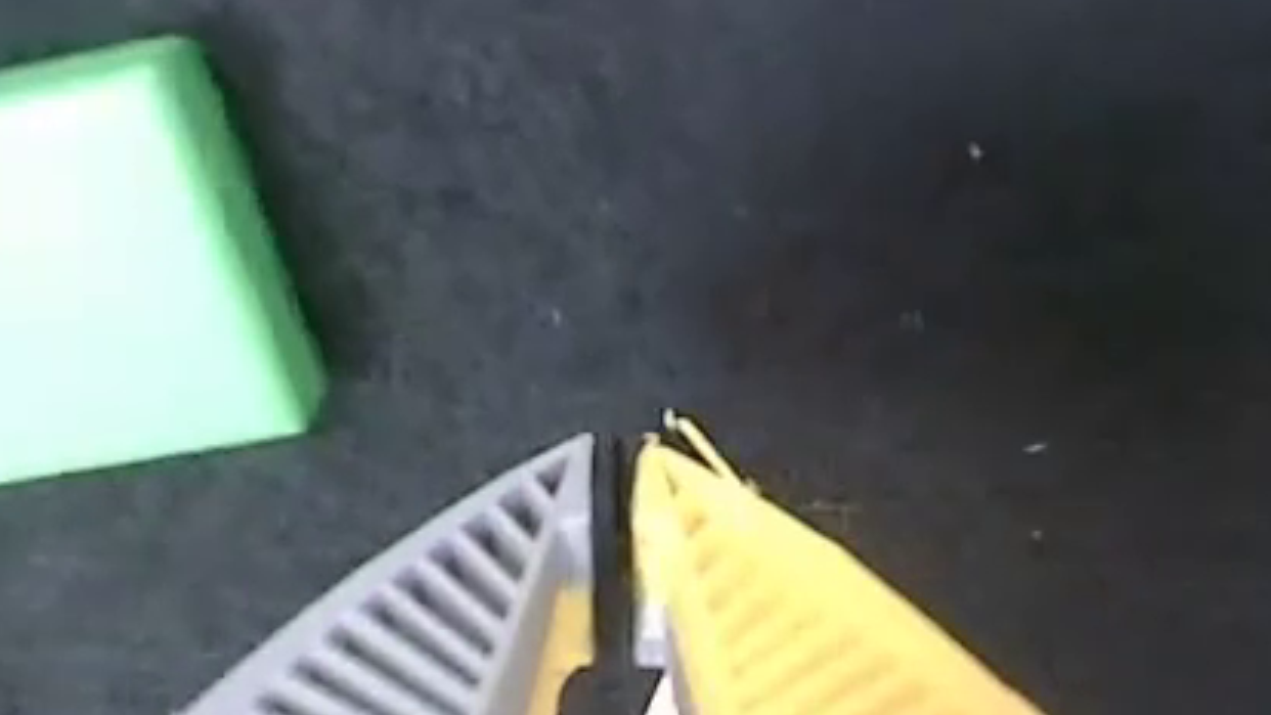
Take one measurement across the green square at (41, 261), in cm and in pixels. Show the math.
True size ≈ 3.6 cm
Opposite edges: (1, 72), (85, 469)
Size in pixels = √((85 - 1)² + (469 - 72)²) = 406 px
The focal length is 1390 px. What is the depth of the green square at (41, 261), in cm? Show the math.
Depth = focal length × true size / size in pixels = 1390 × 3.6 / 406 = 12.3 cm
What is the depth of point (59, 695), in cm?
15.2
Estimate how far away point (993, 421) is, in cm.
13.2
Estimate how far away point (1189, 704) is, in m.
0.149
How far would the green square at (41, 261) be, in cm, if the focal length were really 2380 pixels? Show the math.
Depth = focal length × true size / size in pixels = 2380 × 3.6 / 406 = 21.1 cm
